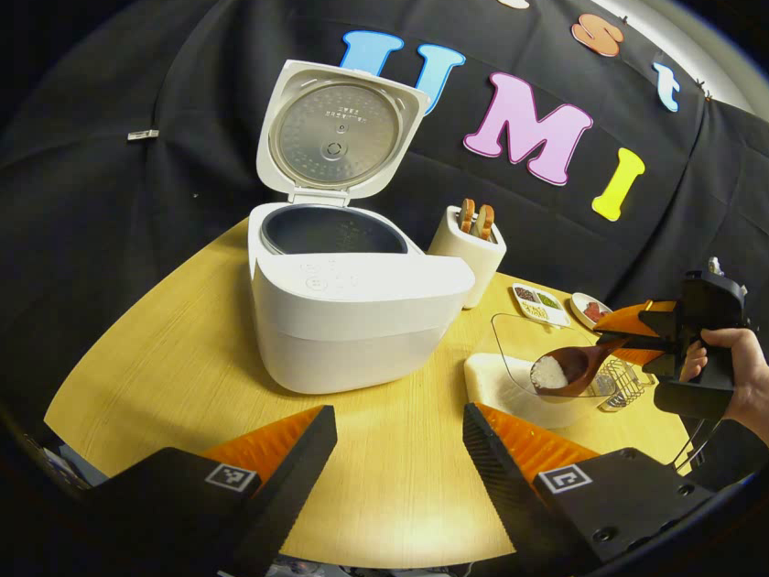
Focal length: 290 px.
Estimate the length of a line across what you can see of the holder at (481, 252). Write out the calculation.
Real size ≈ 13.8 cm
Edges: (431, 244), (495, 272)
Size in the image = √((495 − 431)² + (272 − 244)²) = 70 px
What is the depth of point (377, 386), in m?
0.370
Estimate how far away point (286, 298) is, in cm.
21.9
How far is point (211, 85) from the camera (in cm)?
50.2
